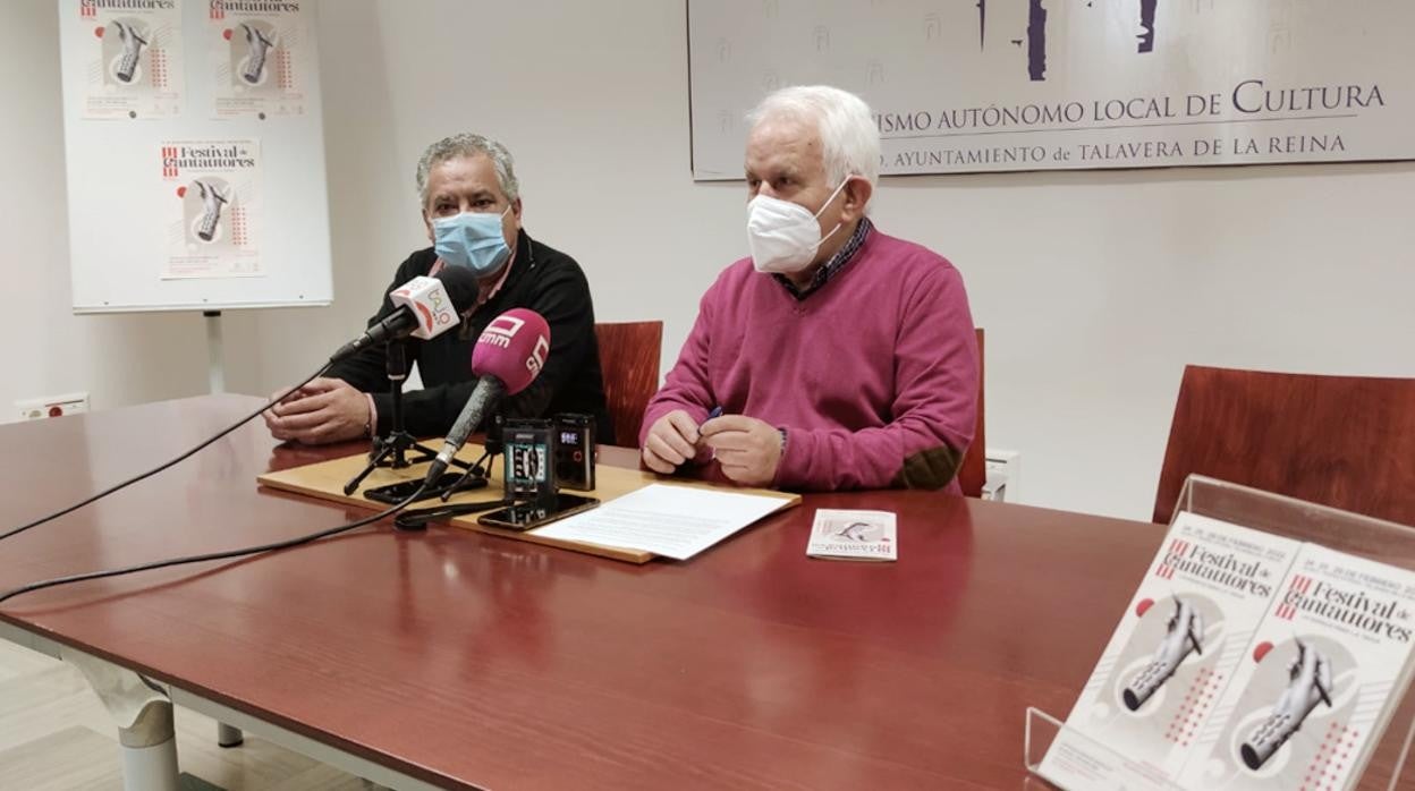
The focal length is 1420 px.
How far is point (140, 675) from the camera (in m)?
1.380
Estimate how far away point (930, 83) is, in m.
2.868
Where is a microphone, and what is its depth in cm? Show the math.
Pixel: (497, 374)
Opposite edges: (429, 479), (535, 312)
Size in the image = sqrt((535 - 429)^2 + (479 - 312)^2) = 198 px
Real size: about 23.7 cm
Depth = focal length * real size / size in the image = 1420 * 23.7 / 198 = 170.0 cm
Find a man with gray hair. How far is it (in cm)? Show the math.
Pixel: (821, 328)
Opposite edges: (818, 488), (827, 86)
Size in the image = sqrt((827 - 818)^2 + (488 - 86)^2) = 402 px
Real size: about 57.4 cm
Depth = focal length * real size / size in the image = 1420 * 57.4 / 402 = 202.8 cm
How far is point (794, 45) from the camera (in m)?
3.013
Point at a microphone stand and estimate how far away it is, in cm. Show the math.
Pixel: (397, 428)
Opposite edges: (392, 467), (403, 341)
Size in the image = sqrt((403 - 392)^2 + (467 - 341)^2) = 126 px
Real size: about 17.0 cm
Depth = focal length * real size / size in the image = 1420 * 17.0 / 126 = 191.6 cm
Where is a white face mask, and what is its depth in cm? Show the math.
Pixel: (785, 232)
Opposite edges: (748, 249), (848, 180)
Size in the image = sqrt((848 - 748)^2 + (249 - 180)^2) = 121 px
Real size: about 17.2 cm
Depth = focal length * real size / size in the image = 1420 * 17.2 / 121 = 201.9 cm
